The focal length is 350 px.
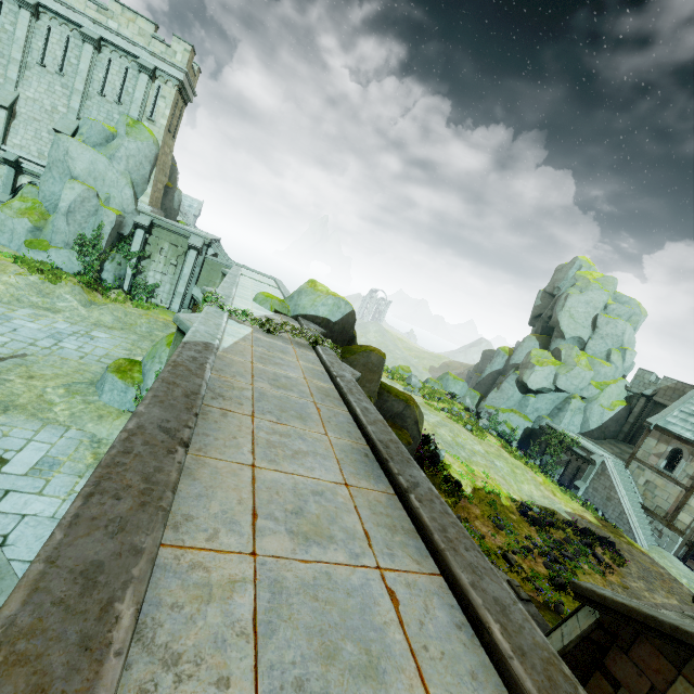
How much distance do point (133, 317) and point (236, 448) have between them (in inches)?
794

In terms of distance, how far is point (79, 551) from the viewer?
228 cm

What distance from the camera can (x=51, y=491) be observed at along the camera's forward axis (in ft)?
27.3

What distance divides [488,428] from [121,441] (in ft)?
106

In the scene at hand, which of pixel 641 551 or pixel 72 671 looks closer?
pixel 72 671

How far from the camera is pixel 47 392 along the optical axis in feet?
38.2

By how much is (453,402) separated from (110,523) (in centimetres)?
3472

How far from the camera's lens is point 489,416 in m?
34.6

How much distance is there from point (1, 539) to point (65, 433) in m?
3.89

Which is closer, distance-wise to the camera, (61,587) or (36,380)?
(61,587)

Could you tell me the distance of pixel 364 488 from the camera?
15.8 feet

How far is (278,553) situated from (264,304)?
13.2 meters

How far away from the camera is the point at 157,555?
8.91ft

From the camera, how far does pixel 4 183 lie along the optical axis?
21.6m

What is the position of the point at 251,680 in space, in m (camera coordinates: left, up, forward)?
(0.61, -2.11, 2.19)

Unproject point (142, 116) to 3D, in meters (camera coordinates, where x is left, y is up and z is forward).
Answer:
(13.47, 15.19, 22.88)

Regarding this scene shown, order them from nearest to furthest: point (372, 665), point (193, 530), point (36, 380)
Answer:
point (372, 665) → point (193, 530) → point (36, 380)

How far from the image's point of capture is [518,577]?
14.3 meters

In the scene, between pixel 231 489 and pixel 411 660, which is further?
pixel 231 489

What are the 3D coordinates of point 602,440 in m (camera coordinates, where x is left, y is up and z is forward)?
(-23.26, -8.54, 31.61)

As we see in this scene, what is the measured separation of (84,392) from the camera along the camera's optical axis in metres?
12.1

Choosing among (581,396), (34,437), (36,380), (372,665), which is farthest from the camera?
(581,396)

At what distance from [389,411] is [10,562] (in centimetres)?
1267
